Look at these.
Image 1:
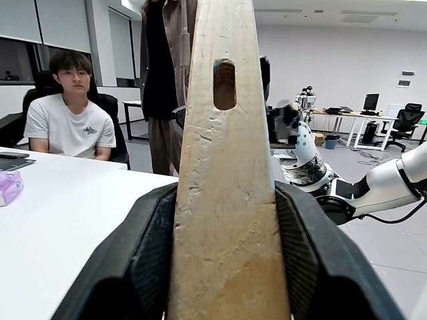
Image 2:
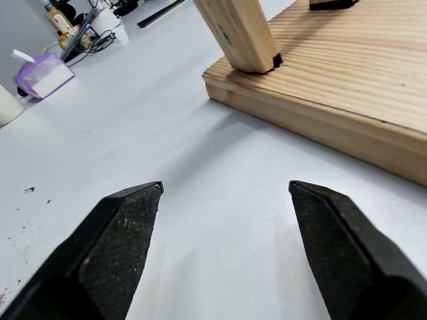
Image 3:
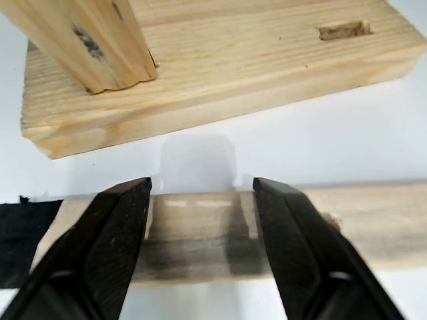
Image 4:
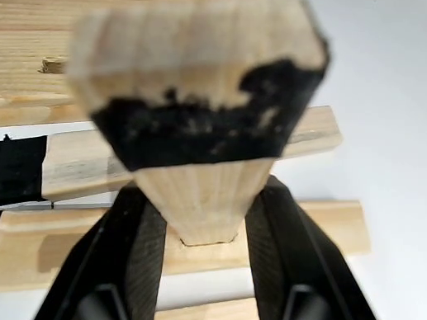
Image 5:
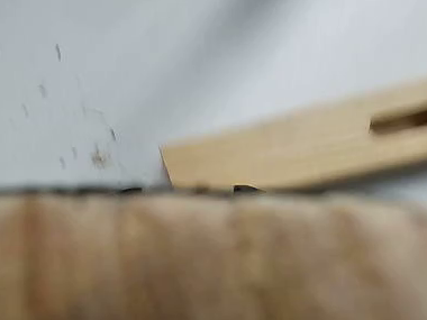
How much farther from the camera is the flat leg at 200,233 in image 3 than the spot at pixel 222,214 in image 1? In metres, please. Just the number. 0.025
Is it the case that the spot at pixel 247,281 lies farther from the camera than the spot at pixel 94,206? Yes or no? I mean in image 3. Yes
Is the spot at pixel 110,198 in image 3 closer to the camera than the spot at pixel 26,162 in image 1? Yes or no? Yes
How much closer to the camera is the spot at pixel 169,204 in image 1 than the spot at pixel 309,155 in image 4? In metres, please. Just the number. 0.119
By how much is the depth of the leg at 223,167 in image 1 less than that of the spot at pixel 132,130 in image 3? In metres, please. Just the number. 0.045
